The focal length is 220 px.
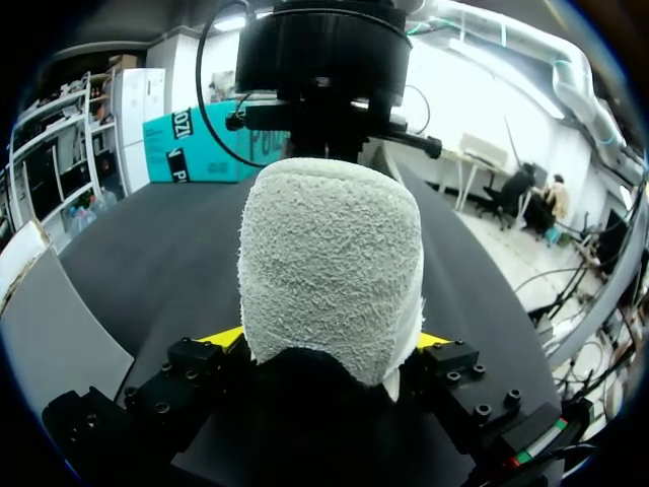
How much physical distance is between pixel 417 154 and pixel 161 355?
11.133ft

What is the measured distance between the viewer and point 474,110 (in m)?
2.209

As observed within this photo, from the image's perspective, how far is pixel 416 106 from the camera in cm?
233.5

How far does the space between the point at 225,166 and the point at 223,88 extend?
3409 millimetres

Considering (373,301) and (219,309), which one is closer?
(373,301)

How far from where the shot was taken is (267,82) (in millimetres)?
80

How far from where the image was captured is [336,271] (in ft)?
0.199

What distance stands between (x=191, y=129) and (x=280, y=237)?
409mm

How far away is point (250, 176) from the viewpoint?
0.402 metres

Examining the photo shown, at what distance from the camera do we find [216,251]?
200 mm

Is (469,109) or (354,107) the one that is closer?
(354,107)

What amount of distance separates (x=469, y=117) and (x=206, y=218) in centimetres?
374.7

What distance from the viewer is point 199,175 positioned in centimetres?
35.8

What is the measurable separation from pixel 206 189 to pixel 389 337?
38.9 cm

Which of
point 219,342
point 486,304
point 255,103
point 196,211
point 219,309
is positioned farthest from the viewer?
point 196,211

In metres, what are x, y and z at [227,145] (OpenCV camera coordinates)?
(-0.174, -0.185, 0.320)

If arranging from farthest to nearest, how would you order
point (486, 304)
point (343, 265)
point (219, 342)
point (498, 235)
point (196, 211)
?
point (498, 235), point (196, 211), point (486, 304), point (219, 342), point (343, 265)

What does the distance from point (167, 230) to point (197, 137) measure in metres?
0.212

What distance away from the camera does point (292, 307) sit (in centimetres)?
6.4

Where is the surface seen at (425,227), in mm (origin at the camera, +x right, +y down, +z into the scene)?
(146, -32, 289)

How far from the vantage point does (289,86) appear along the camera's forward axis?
3.43 inches

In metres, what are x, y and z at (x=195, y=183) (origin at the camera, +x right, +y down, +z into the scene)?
(-0.268, -0.137, 0.366)

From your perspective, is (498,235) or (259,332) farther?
(498,235)
